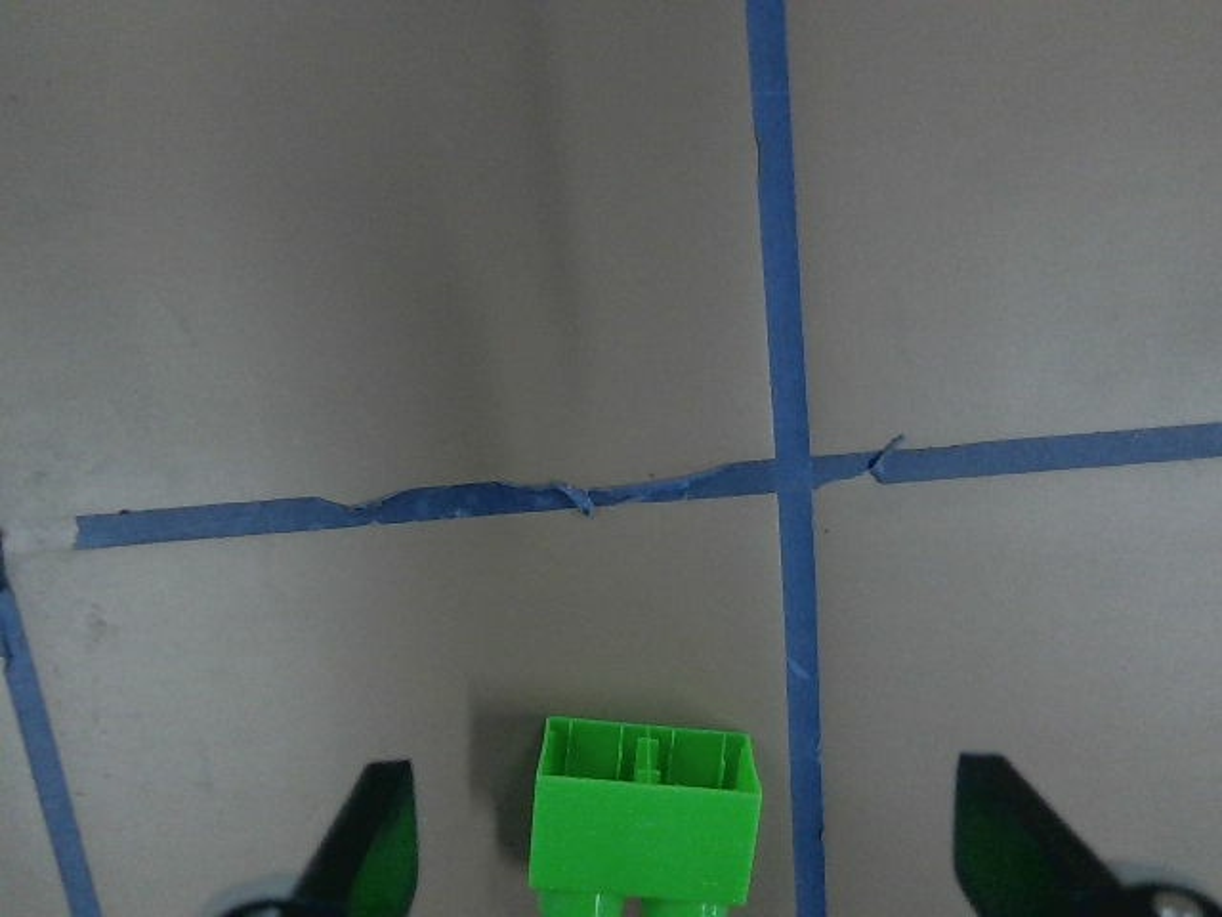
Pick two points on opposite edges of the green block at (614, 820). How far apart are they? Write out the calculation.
Actual size ≈ 6.2 cm
Endpoints: (533, 815), (756, 831)
Size in the image = √((756 − 533)² + (831 − 815)²) = 224 px
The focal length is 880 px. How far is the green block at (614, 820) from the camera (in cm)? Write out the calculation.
Distance from the camera = focal length × actual size / size in the image = 880 × 6.2 / 224 = 24.4 cm
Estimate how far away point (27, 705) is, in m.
0.271
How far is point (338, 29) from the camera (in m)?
0.225
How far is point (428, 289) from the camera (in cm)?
24.1
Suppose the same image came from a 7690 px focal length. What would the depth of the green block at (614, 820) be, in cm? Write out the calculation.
Distance from the camera = focal length × actual size / size in the image = 7690 × 6.2 / 224 = 212.8 cm
